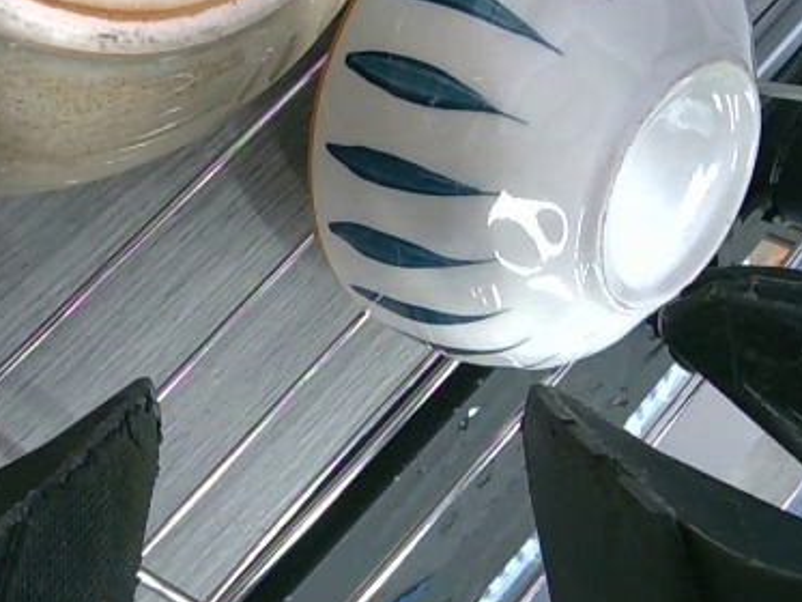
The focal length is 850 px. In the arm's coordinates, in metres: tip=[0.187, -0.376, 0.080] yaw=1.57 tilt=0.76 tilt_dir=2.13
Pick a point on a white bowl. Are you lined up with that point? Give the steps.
White bowl: pixel (534, 123)
Where the gripper would land if lowered vertically: (171, 259)
Error right in the image ≈ 0.038 m
Error up in the image ≈ 0.042 m
Image right, in the arm's axes = (cos(yaw), sin(yaw)) = (cos(1.57), sin(1.57)) = (0.001, 1.000)
Image up, in the arm's axes = (-sin(yaw), cos(yaw)) = (-1.000, 0.001)
Move = error right × image right + error up × image up = 0.038 × (0.001, 1.000) + 0.042 × (-1.000, 0.001) = (-0.042, 0.038) m
Target = tip + move = (0.187, -0.376) + (-0.042, 0.038) = (0.145, -0.338) m
Length of the move = √((-0.042)² + 0.038²) = 0.057 m
Lined up (within 0.02 m)? 0.057 ≥ 0.02, so no
